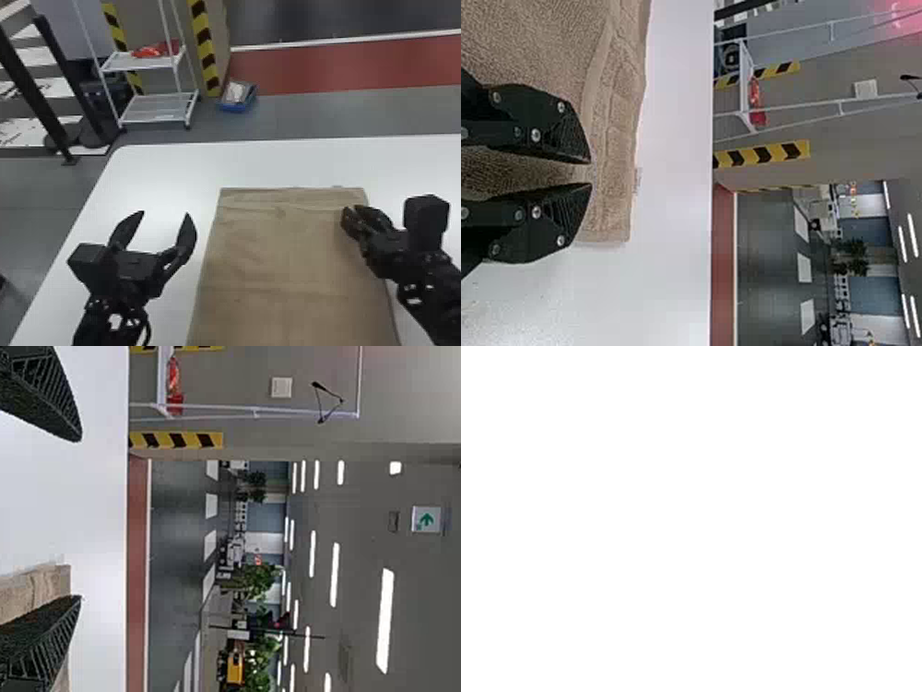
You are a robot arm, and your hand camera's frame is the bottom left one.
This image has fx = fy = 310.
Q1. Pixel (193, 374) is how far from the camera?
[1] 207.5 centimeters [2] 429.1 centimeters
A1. 1

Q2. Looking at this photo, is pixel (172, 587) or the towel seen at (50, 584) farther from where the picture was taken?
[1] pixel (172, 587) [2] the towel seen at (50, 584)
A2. 1

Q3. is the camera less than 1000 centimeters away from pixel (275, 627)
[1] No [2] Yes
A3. 2

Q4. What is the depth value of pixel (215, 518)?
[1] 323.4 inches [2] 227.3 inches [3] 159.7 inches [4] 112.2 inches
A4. 1

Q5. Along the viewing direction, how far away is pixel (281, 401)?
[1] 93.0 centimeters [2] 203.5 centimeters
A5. 2

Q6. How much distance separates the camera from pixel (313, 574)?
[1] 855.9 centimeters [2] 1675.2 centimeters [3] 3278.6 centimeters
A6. 1

